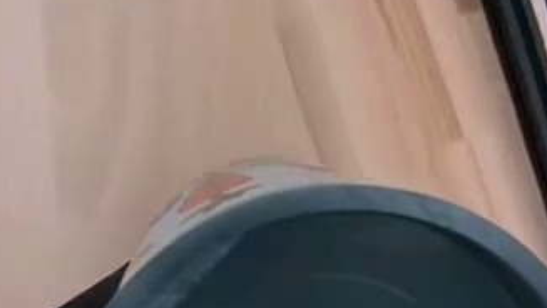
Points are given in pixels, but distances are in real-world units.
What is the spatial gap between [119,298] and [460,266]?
0.047m

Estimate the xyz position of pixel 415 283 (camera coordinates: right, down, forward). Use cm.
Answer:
(2.0, 1.8, 7.6)

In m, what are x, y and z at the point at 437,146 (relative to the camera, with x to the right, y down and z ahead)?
(0.104, -0.004, 0.352)

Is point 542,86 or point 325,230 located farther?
point 542,86

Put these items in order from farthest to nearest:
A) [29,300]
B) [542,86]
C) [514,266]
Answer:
[542,86] > [29,300] > [514,266]

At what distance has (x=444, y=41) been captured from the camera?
35.8 centimetres

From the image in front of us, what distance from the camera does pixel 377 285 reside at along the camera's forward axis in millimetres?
76

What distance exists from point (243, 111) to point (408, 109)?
0.185 metres

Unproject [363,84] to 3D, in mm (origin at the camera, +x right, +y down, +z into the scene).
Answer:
(57, -44, 351)

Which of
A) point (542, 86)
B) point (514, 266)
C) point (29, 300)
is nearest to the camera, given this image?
point (514, 266)

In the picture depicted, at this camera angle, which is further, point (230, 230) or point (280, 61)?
point (280, 61)

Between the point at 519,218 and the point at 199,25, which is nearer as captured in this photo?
the point at 199,25

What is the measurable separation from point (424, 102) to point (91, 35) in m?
0.228

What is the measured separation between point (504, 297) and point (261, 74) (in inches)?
5.31

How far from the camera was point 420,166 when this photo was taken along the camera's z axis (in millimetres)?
350

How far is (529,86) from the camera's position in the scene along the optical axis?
0.345m

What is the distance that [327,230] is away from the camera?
0.075 m

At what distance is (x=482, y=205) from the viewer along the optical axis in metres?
0.352

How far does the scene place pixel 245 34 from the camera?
0.647 ft

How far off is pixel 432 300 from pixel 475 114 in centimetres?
30.3

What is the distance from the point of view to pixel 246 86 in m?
0.196

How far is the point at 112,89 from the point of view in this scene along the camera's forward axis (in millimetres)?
191

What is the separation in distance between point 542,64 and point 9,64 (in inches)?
12.01
